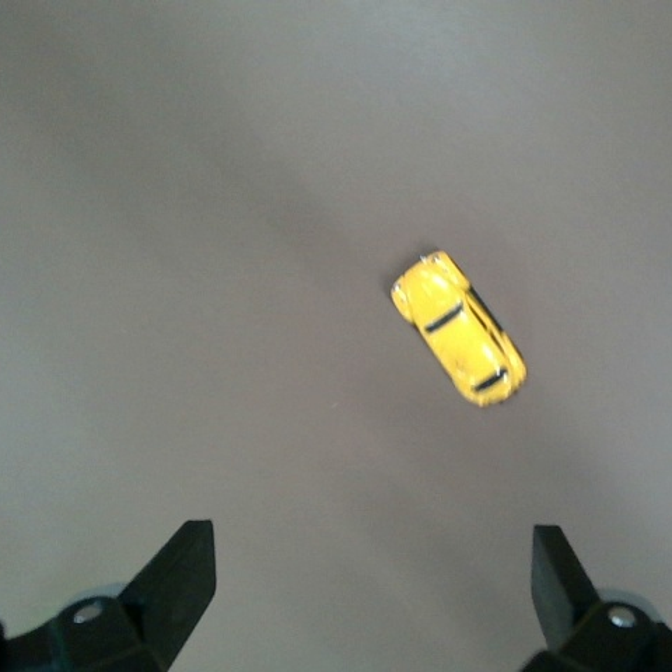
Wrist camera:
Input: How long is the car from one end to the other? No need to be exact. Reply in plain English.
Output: From one end to the other, the car is roughly 11 cm.
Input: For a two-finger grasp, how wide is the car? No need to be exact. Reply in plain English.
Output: A gripper closing on the car needs an opening of about 5 cm.
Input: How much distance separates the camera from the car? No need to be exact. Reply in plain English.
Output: The picture puts the car at a depth of 34 cm.
